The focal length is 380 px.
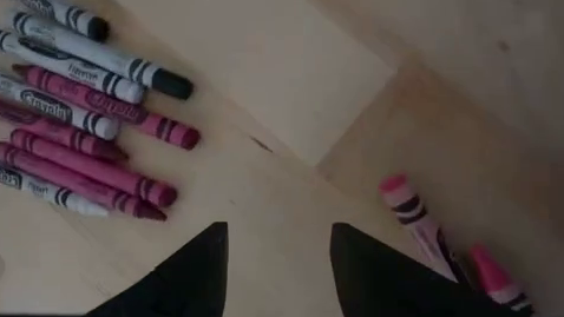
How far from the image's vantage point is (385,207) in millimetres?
124

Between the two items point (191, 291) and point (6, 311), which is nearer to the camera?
point (191, 291)

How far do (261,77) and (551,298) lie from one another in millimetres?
110

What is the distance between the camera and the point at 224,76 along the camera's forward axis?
135mm

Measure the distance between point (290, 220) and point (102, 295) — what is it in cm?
9.6

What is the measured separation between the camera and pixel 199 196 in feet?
0.47

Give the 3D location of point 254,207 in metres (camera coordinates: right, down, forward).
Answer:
(-0.010, 0.018, 0.137)

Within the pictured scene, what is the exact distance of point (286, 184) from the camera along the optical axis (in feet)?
0.43

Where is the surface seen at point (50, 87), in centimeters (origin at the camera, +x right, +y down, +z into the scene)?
(-9.4, -2.9, 14.8)

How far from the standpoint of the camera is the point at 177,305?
2.28 inches

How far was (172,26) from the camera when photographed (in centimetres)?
13.8

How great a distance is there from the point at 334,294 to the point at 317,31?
88 mm

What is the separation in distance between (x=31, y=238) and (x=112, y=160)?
67 mm

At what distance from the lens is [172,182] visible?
14.5cm

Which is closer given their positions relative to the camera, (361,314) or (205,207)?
(361,314)

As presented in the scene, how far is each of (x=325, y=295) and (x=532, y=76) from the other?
9.1cm

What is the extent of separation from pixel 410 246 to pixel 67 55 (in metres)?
0.14

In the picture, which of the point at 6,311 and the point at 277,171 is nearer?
the point at 277,171

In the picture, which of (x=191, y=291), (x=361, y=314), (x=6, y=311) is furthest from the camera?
(x=6, y=311)

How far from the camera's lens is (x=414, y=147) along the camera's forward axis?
4.74 inches

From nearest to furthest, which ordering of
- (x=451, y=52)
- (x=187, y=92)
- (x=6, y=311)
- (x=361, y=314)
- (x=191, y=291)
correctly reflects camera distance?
1. (x=191, y=291)
2. (x=361, y=314)
3. (x=451, y=52)
4. (x=187, y=92)
5. (x=6, y=311)

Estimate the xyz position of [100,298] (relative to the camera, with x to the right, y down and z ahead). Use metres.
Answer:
(-0.081, 0.063, 0.162)

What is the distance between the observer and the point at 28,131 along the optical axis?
0.16 meters
